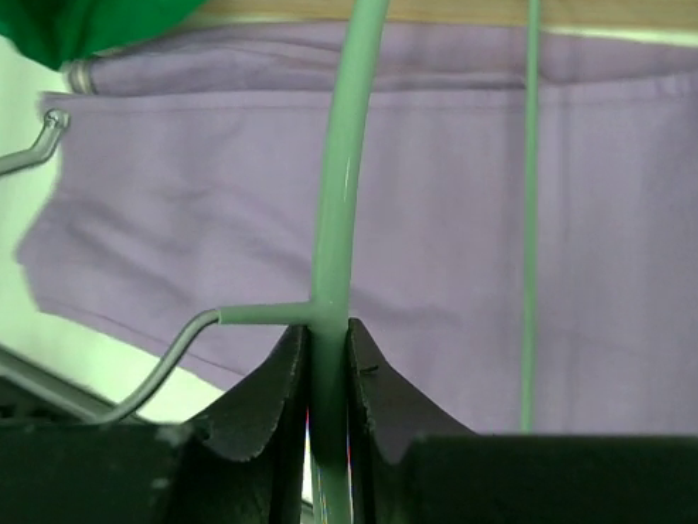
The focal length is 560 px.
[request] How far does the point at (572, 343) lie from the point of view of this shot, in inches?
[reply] ~10.7 inches
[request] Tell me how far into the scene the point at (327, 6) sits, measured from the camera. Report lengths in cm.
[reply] ~33.5 centimeters
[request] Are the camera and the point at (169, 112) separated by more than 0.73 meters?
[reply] no
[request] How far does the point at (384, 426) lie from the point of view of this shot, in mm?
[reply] ~79 millimeters
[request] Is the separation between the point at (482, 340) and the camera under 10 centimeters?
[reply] no
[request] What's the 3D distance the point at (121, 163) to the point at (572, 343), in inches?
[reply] ~13.0 inches
